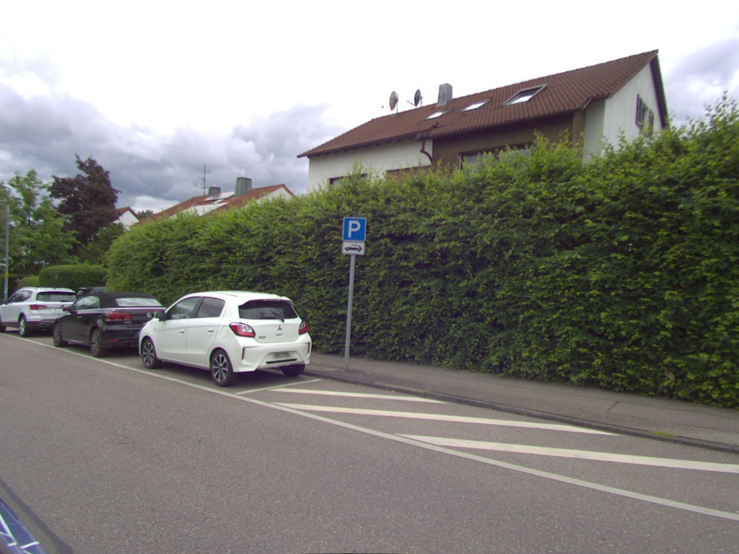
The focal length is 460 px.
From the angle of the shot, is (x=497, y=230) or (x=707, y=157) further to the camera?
(x=497, y=230)

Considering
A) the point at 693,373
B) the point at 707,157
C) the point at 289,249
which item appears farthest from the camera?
the point at 289,249

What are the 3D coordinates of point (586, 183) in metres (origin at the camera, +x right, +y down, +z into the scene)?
(3.80, -1.58, 8.17)

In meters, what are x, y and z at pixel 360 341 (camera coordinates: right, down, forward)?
(-0.19, 1.42, 10.38)

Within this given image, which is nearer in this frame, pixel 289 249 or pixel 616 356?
pixel 616 356

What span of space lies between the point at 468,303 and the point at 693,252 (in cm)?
345

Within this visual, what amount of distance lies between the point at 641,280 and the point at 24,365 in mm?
11396

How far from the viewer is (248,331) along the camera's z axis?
7091 mm

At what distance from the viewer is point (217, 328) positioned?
7228 millimetres

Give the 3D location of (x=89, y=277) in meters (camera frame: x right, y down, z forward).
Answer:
(-15.76, 0.03, 25.56)

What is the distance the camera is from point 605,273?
23.5ft

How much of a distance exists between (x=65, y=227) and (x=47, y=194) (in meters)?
3.31

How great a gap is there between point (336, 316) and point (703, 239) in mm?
6798

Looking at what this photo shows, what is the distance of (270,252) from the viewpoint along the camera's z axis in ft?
40.1

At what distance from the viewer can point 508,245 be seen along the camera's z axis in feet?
27.6

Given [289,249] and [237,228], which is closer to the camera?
[289,249]

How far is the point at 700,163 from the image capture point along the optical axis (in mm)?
6771

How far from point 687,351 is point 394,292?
16.7ft

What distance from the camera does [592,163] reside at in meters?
8.71

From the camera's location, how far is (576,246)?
27.0 feet

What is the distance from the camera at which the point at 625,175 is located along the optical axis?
744 cm

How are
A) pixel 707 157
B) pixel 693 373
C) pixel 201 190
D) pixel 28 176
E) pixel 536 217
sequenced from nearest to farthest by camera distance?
pixel 693 373 → pixel 707 157 → pixel 536 217 → pixel 28 176 → pixel 201 190

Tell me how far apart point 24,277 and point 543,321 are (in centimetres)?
4096
